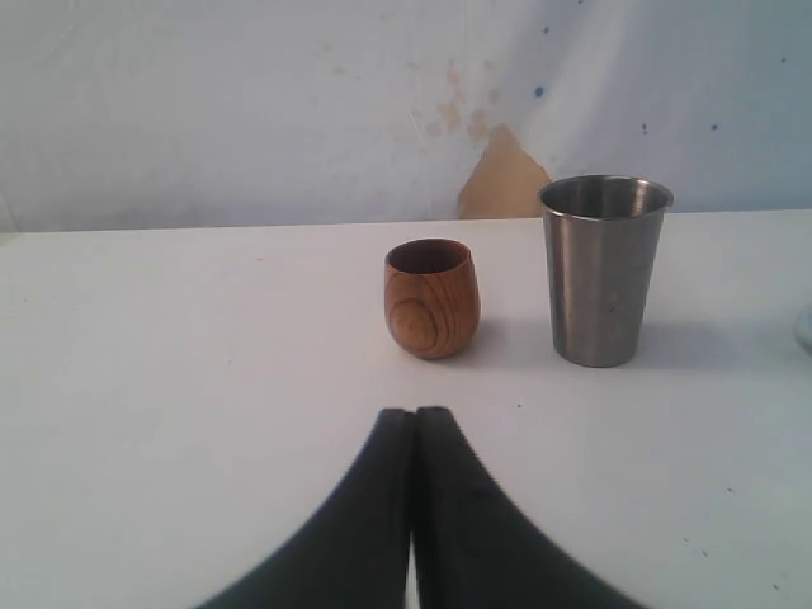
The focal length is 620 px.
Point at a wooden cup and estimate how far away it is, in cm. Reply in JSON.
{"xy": [432, 297], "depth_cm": 44.3}
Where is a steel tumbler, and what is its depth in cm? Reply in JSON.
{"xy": [605, 270], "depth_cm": 40.8}
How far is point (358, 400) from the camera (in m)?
0.448
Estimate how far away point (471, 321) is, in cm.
46.8
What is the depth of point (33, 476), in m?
0.400
